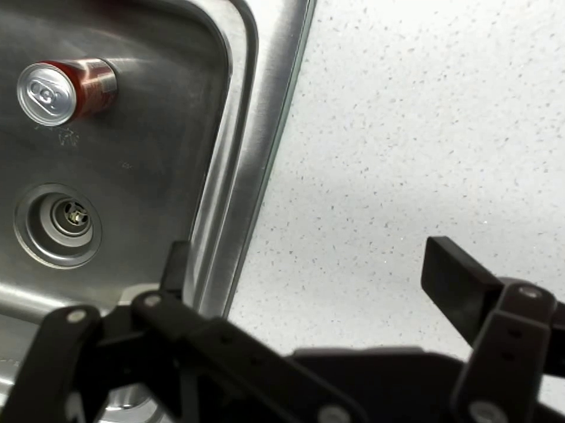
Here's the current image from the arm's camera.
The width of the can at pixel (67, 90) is 0.056m.
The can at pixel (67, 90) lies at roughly 0.370m from the camera.
